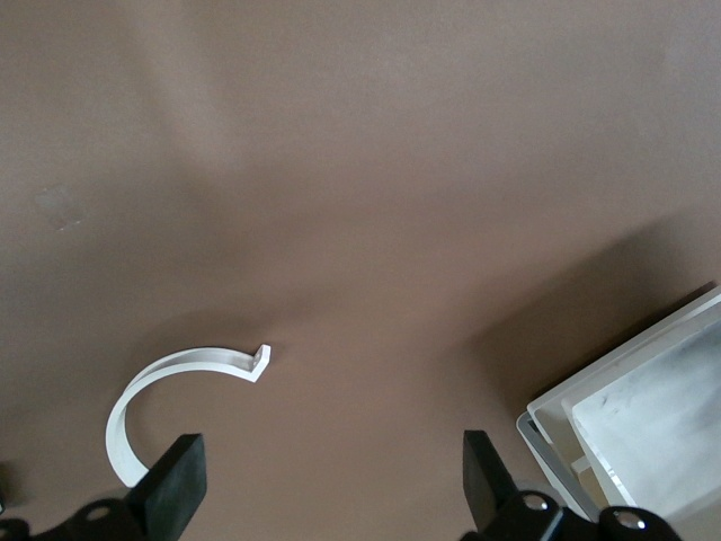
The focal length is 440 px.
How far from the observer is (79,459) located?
396 mm

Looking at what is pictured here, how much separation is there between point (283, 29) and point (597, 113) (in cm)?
27.6

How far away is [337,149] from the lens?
35.3cm

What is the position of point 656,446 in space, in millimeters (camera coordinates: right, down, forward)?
(260, 153, 385)

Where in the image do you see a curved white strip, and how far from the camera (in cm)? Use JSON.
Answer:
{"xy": [145, 379], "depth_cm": 37.0}

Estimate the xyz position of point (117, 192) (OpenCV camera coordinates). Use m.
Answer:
(-0.189, -0.064, 0.333)

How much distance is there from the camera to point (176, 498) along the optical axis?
0.127m

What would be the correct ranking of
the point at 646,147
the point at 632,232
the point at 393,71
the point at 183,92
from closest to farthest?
1. the point at 183,92
2. the point at 393,71
3. the point at 646,147
4. the point at 632,232

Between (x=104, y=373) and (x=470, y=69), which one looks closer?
(x=470, y=69)

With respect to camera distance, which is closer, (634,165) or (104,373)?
(104,373)

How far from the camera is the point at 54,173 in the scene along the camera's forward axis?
1.053ft

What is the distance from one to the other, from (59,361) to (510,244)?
41.0cm

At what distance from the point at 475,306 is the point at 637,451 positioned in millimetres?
190

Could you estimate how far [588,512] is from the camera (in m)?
0.364

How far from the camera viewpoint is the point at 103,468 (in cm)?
40.4

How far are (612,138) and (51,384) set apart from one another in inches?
21.24

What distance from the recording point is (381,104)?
0.348 m

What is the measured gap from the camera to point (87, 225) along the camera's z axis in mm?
336
